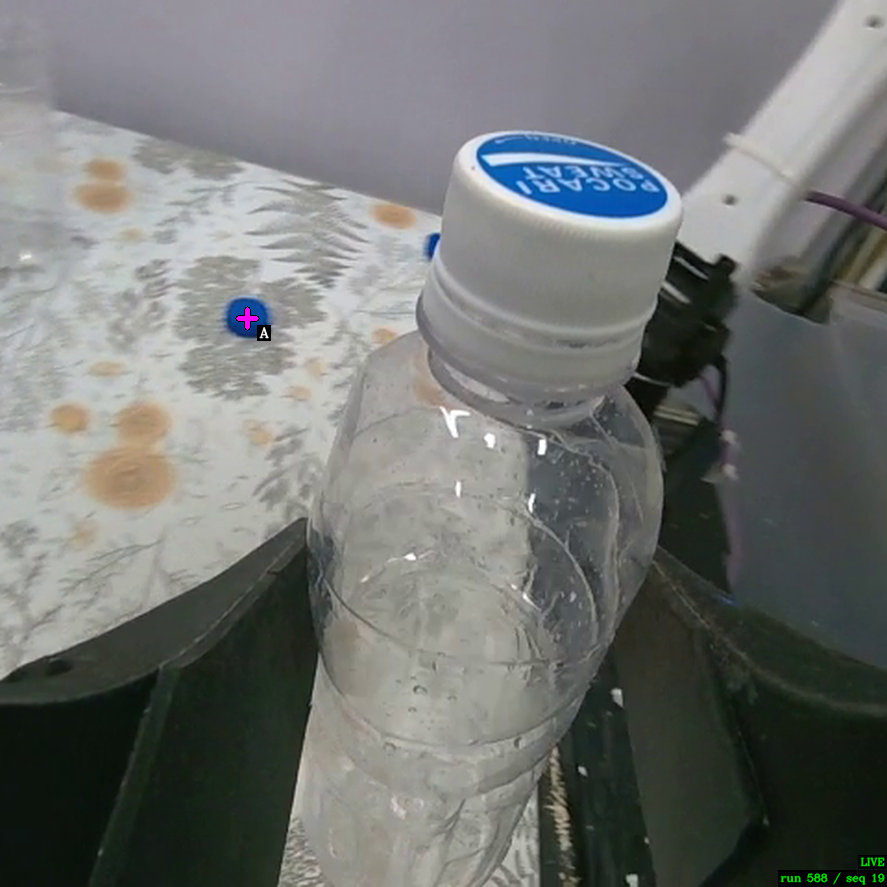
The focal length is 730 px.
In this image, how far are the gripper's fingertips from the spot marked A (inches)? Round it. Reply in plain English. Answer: 16 inches.
